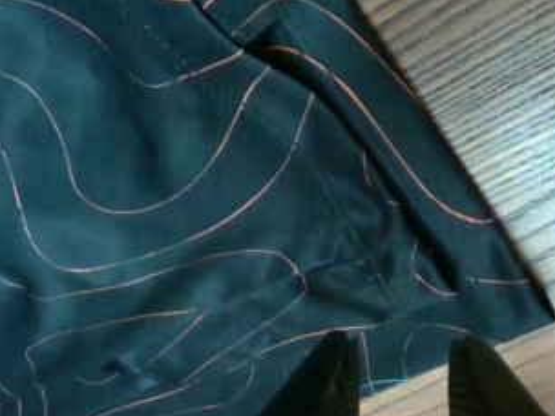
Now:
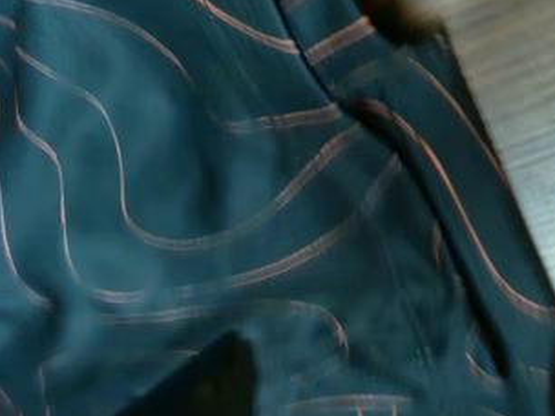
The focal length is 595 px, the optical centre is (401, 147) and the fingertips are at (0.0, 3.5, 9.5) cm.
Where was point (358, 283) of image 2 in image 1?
[303, 221]
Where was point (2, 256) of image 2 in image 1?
out of view
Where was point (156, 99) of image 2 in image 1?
[79, 72]
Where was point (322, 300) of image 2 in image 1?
[273, 243]
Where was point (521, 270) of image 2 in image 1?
[451, 187]
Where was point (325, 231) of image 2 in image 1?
[268, 178]
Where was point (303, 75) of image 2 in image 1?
[207, 28]
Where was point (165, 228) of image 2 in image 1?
[117, 199]
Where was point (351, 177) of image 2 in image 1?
[278, 122]
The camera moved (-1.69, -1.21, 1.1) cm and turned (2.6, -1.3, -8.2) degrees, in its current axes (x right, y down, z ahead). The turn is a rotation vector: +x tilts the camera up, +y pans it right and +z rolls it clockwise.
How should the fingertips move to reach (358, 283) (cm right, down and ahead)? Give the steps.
In image 1: (303, 221)
Lens distortion: small
Corrected for the turn = (303, 221) rotated by (-2.6, 1.3, 8.2) degrees = (305, 234)
Shift in x = 305 − 358 = -53 px
Pixels from centre = 305 − 401 = -96 px
Depth = (focal length × move right − pixels from centre × move ahead) / shift = (595 × (-1.69) − (-96) × 1.1) / (-53) = (-1005.55 − (-105.6)) / (-53) = -899.95 / (-53) = 17.0 cm
Right of the camera = (x − centre x) × depth / focal length = (358 − 401) × 17.0 / 595 = -1.2 cm
Down from the camera = (y − centre y) × depth / focal length = (283 − 147) × 17.0 / 595 = 3.9 cm
From the fingertips = (right, down, depth) − fingertips = (-1.2, 3.9, 17.0) − (0.0, 3.5, 9.5) = (-1.2, 0.4, 7.5) cm
Is that point where the fingertips would close? no
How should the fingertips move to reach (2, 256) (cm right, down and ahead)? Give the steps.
In image 1: out of view, so can't triangulate
Depth by eye ≈ 17.9 cm
Right of the camera ≈ -12.2 cm
Down from the camera ≈ 3.3 cm
From the fingertips = (right, down, depth) − fingertips = (-12.2, 3.3, 17.9) − (0.0, 3.5, 9.5) = (-12.2, -0.2, 8.4) cm
Is that point where the fingertips would close? no
